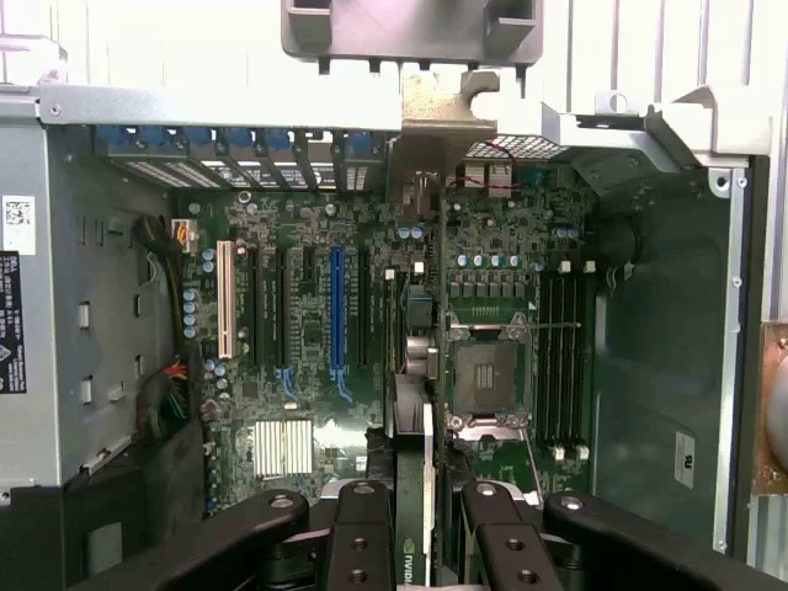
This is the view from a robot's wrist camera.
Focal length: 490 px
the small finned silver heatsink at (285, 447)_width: 4.5 cm
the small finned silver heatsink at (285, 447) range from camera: 37.2 cm
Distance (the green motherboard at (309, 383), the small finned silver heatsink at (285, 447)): 5.3 cm
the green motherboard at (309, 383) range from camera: 37.4 cm
